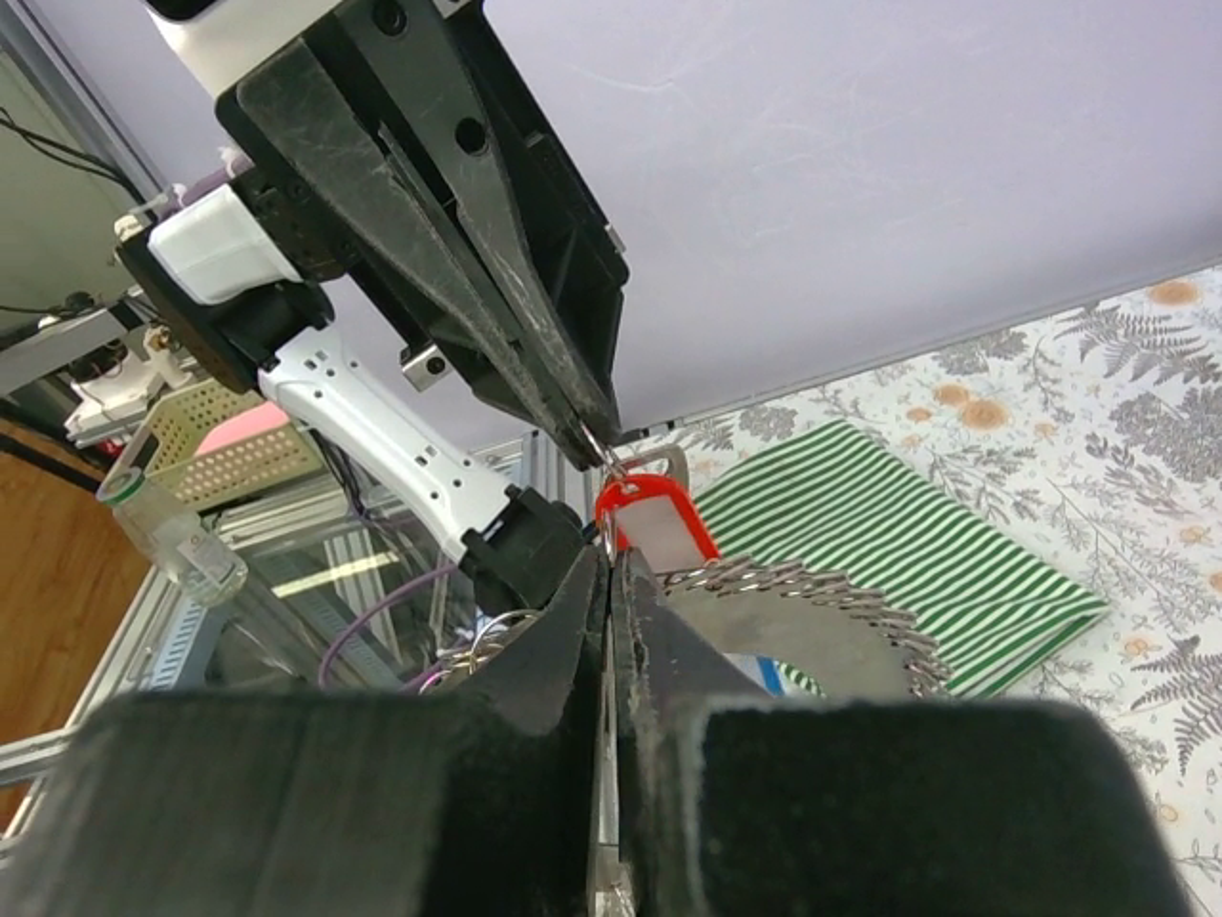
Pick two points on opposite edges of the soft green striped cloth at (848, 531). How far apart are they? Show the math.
True size ≈ 27.9 cm
Edges: (746, 460), (1036, 663)
Apparent size = sqrt((1036 - 746)^2 + (663 - 460)^2) = 354 px
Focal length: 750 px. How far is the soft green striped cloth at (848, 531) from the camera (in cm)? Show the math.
Distance from the camera = focal length * true size / apparent size = 750 * 27.9 / 354 = 59.1 cm
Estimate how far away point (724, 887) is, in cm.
2.9
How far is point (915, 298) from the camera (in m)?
0.80
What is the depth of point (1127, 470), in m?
0.58
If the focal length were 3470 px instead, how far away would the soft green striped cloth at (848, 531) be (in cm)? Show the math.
Distance from the camera = focal length * true size / apparent size = 3470 * 27.9 / 354 = 273.5 cm
